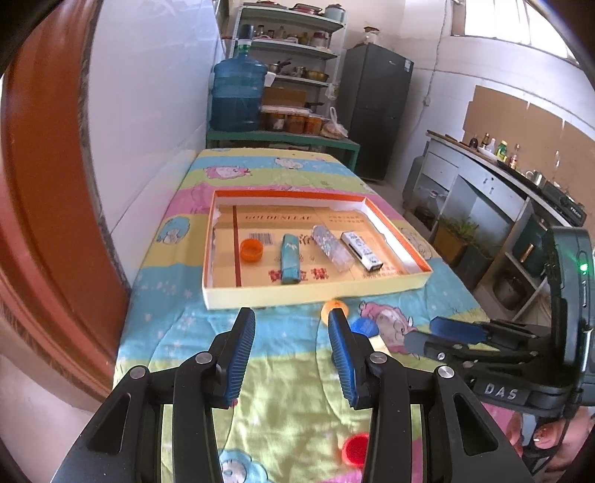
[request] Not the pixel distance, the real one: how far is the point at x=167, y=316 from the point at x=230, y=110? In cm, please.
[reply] Straight line: 107.3 centimeters.
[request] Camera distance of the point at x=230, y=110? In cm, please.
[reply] Approximately 93.1 centimeters.
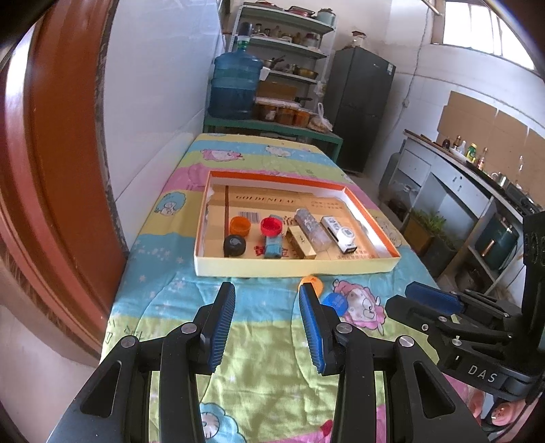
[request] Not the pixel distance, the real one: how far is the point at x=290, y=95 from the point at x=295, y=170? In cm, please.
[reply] Straight line: 85.3 centimeters.
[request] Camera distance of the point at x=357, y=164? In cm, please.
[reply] Approximately 226.0 centimeters.
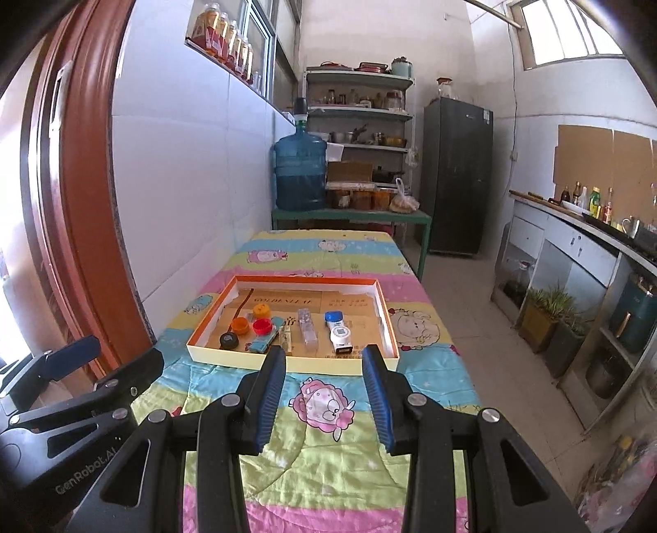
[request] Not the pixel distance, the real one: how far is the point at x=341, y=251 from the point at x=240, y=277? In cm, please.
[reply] Straight line: 32.9 centimeters.
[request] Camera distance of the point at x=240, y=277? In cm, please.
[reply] Approximately 51.7 centimeters.
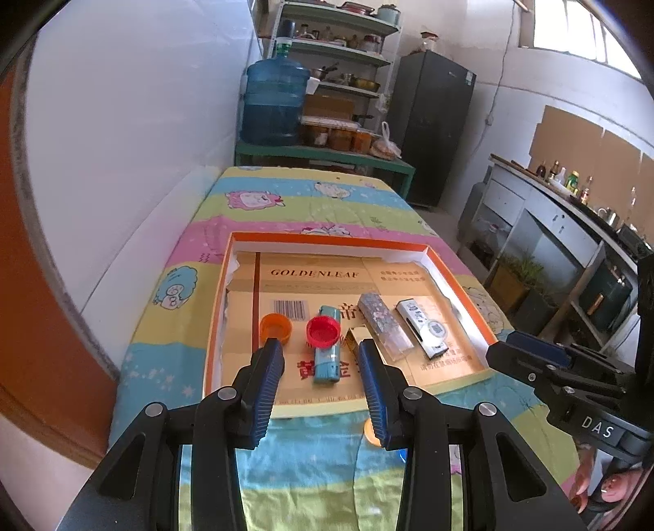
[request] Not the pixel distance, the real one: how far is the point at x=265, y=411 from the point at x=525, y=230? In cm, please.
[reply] Straight line: 159.6 centimeters.
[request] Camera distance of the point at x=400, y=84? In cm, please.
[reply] Approximately 163.9 centimeters.
